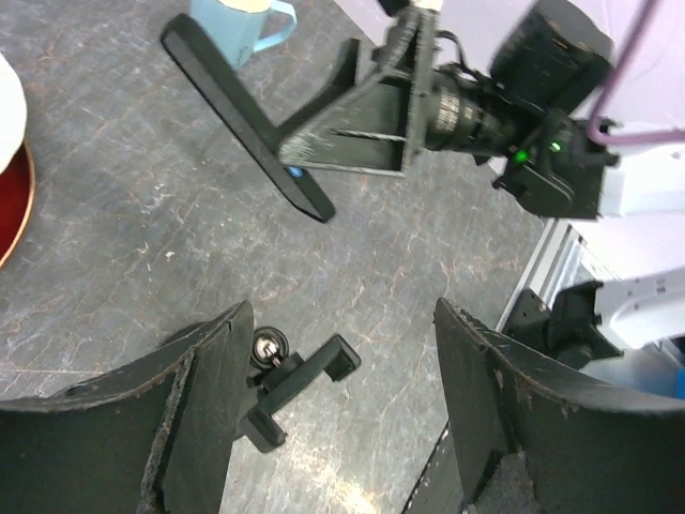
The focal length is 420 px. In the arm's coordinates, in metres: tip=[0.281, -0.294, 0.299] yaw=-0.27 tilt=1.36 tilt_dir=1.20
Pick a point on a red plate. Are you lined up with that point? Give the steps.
Red plate: pixel (17, 181)
Spot straight below the gripper: (263, 369)
Error right in the image ≈ -0.194 m
Error up in the image ≈ 0.172 m
Image right, in the arm's axes = (cos(yaw), sin(yaw)) = (cos(-0.27), sin(-0.27)) = (0.964, -0.267)
Image up, in the arm's axes = (-sin(yaw), cos(yaw)) = (0.267, 0.964)
Move = error right × image right + error up × image up = -0.194 × (0.964, -0.267) + 0.172 × (0.267, 0.964) = (-0.141, 0.218) m
Target = tip + move = (0.281, -0.294) + (-0.141, 0.218) = (0.140, -0.076) m
Distance to move = √((-0.141)² + 0.218²) = 0.260 m
Lined up (within 0.02 m)? 0.260 ≥ 0.02, so no
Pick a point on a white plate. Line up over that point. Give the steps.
White plate: pixel (15, 134)
Spot straight below the gripper: (263, 369)
Error right in the image ≈ -0.192 m
Error up in the image ≈ 0.189 m
Image right, in the arm's axes = (cos(yaw), sin(yaw)) = (cos(-0.27), sin(-0.27)) = (0.964, -0.267)
Image up, in the arm's axes = (-sin(yaw), cos(yaw)) = (0.267, 0.964)
Move = error right × image right + error up × image up = -0.192 × (0.964, -0.267) + 0.189 × (0.267, 0.964) = (-0.135, 0.233) m
Target = tip + move = (0.281, -0.294) + (-0.135, 0.233) = (0.146, -0.061) m
Distance to move = √((-0.135)² + 0.233²) = 0.269 m
Lined up to begin with (within 0.02 m)? 0.269 ≥ 0.02, so no
